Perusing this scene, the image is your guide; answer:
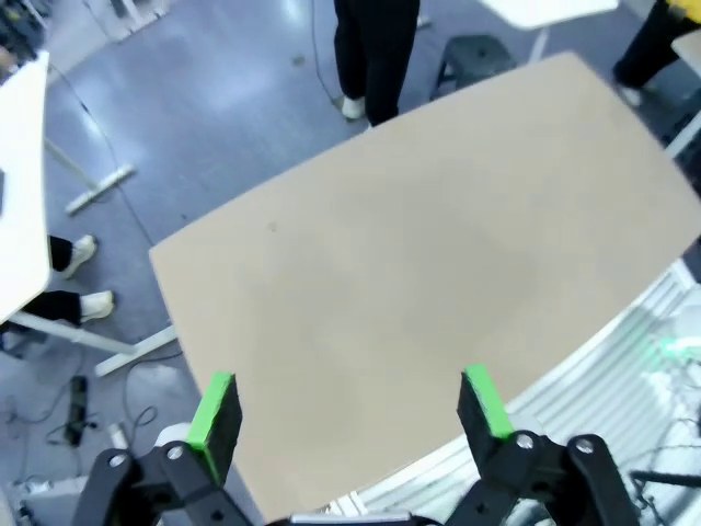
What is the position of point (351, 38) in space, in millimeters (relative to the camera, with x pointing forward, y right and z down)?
(1428, 6, -936)

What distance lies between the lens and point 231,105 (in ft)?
6.591

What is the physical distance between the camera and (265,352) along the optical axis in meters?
0.679

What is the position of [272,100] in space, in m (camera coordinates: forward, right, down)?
(1.992, -0.417, -0.918)

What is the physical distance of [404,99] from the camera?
6.314 ft

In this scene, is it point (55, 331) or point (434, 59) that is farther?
point (434, 59)

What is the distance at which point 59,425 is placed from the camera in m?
1.511

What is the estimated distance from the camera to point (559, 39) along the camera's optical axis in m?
2.041

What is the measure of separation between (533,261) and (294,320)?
45.5cm

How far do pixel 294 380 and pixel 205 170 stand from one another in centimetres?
153.8

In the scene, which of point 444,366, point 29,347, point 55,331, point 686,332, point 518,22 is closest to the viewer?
point 444,366

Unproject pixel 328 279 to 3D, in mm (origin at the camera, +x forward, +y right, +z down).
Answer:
(714, -39, 17)

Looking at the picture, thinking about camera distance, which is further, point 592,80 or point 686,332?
point 592,80

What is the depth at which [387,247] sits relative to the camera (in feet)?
2.377

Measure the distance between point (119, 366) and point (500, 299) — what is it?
1.632 metres

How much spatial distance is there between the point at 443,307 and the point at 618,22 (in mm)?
3086

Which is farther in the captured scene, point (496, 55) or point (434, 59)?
point (434, 59)

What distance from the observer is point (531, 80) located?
838 mm

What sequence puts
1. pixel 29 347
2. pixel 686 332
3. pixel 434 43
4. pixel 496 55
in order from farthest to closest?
pixel 434 43
pixel 29 347
pixel 496 55
pixel 686 332

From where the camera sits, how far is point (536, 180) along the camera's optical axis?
747 millimetres

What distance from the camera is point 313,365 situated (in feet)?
2.185

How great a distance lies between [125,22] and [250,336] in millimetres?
3314

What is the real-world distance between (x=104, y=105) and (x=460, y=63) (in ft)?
7.294
